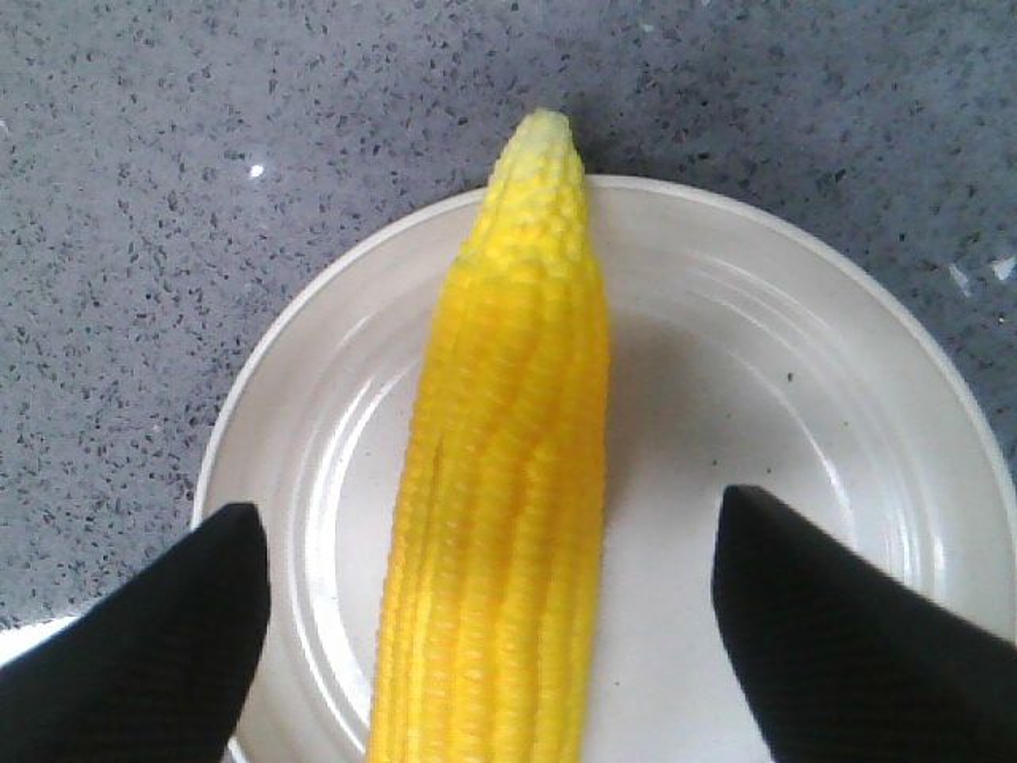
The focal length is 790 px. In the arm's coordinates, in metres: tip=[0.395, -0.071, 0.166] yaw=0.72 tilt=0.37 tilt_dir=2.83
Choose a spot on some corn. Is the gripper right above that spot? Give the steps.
Corn: at (488, 608)
Spot straight below the gripper: (522, 489)
Offset right in the picture ≈ -0.006 m
Offset up in the picture ≈ -0.024 m
Picture right, in the arm's axes = (cos(yaw), sin(yaw)) = (cos(0.72), sin(0.72)) = (0.752, 0.659)
Picture up, in the arm's axes = (-sin(yaw), cos(yaw)) = (-0.659, 0.752)
Move = offset right * picture right + offset up * picture up = -0.006 * (0.752, 0.659) + (-0.024) * (-0.659, 0.752) = (0.011, -0.022) m
New position = tip + move = (0.395, -0.071) + (0.011, -0.022) = (0.406, -0.093) m
Length of the move = sqrt(0.011^2 + (-0.022)^2) = 0.025 m
Lined up (within 0.02 m)? 0.025 >= 0.02, so no
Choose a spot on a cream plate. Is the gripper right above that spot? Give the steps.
Cream plate: at (771, 369)
Spot straight below the gripper: (522, 489)
Offset right in the picture ≈ 0.055 m
Offset up in the picture ≈ 0.022 m
Picture right, in the arm's axes = (cos(yaw), sin(yaw)) = (cos(0.72), sin(0.72)) = (0.752, 0.659)
Picture up, in the arm's axes = (-sin(yaw), cos(yaw)) = (-0.659, 0.752)
Move = offset right * picture right + offset up * picture up = 0.055 * (0.752, 0.659) + 0.022 * (-0.659, 0.752) = (0.027, 0.053) m
New position = tip + move = (0.395, -0.071) + (0.027, 0.053) = (0.422, -0.018) m
Length of the move = sqrt(0.027^2 + 0.053^2) = 0.059 m
Lined up (within 0.02 m)? 0.059 >= 0.02, so no
